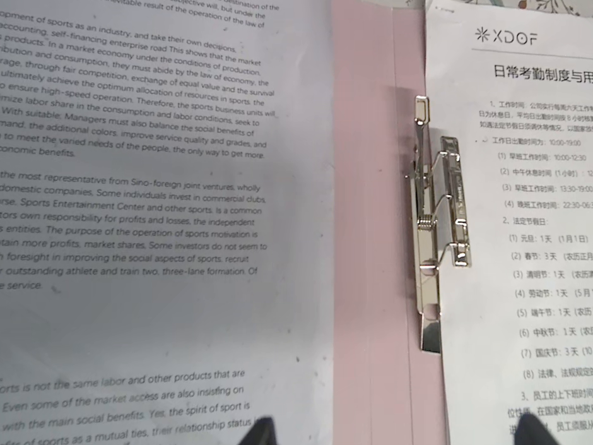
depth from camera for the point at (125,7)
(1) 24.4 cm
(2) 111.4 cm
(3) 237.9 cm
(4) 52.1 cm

1

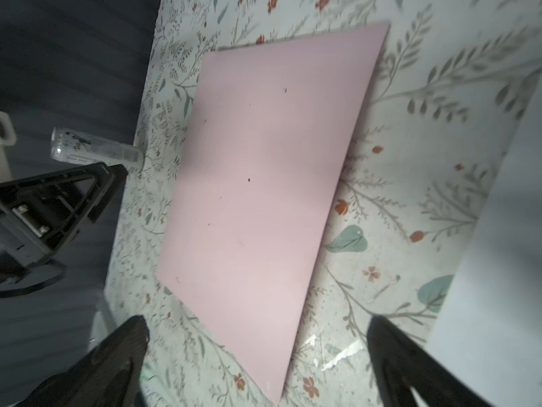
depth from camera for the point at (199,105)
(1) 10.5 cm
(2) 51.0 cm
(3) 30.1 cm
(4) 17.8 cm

3

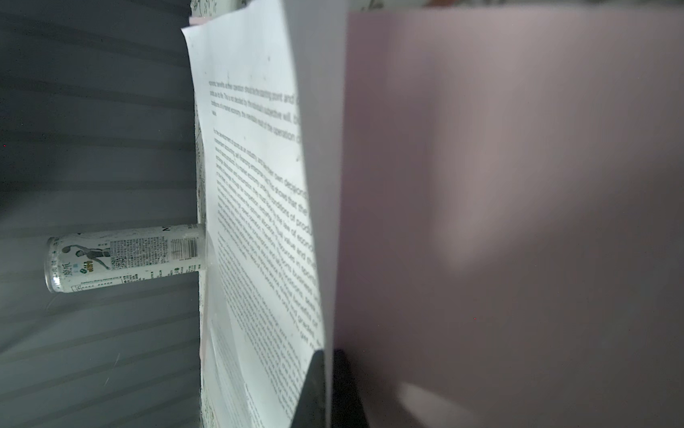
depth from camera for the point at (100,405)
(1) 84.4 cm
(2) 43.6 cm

2

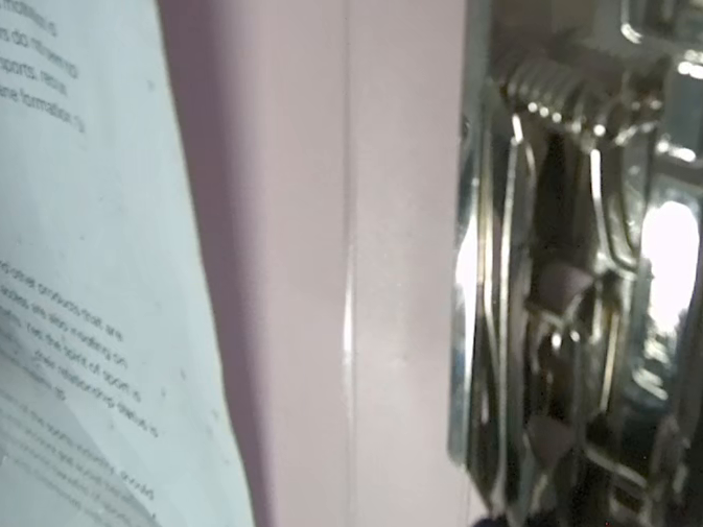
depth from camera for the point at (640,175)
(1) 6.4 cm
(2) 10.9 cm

1

